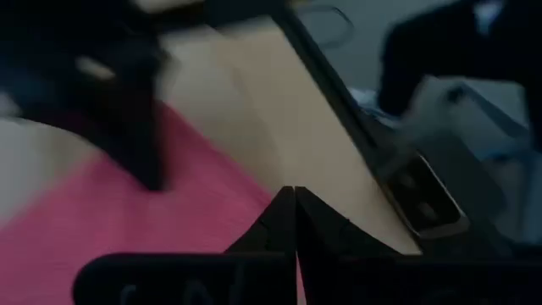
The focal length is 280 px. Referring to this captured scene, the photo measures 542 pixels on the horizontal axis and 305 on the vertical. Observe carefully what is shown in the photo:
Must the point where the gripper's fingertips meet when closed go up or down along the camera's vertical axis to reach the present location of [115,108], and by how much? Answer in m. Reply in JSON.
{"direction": "up", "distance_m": 0.043}

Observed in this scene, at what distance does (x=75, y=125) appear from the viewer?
131 mm

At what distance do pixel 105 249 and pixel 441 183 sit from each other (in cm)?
19.6

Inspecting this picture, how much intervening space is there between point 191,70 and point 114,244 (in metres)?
0.146

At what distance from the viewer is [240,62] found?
23.8 cm

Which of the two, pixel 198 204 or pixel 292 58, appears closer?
pixel 198 204

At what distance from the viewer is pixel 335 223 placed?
7.4cm

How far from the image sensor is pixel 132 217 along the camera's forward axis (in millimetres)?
169

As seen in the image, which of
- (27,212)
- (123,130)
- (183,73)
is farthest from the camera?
(183,73)

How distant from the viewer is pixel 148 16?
0.436 ft

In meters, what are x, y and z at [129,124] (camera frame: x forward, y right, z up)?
(0.143, -0.076, 0.016)

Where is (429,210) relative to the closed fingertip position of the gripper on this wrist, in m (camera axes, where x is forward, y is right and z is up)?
(0.042, 0.077, -0.012)

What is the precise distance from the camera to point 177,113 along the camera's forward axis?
0.216 meters

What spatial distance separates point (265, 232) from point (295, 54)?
0.205 m

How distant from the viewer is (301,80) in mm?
230

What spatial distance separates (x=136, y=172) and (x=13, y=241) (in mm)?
99

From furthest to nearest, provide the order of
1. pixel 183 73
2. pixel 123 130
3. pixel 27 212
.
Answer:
pixel 183 73 → pixel 27 212 → pixel 123 130

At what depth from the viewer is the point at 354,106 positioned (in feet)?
0.720

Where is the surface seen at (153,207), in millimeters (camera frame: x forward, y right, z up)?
(172, -76, -34)

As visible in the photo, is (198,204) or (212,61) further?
(212,61)

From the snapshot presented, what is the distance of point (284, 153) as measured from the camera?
20.2 centimetres

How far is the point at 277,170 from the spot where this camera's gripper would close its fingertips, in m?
0.087

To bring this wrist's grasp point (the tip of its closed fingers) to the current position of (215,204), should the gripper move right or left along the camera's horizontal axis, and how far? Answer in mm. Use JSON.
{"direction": "left", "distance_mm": 46}

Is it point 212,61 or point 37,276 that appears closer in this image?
point 37,276

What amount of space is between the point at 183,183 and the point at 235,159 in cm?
4.0

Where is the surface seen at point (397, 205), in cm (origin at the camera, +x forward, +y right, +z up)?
(17.7, 8.1, -3.3)

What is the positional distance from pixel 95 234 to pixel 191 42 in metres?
0.173
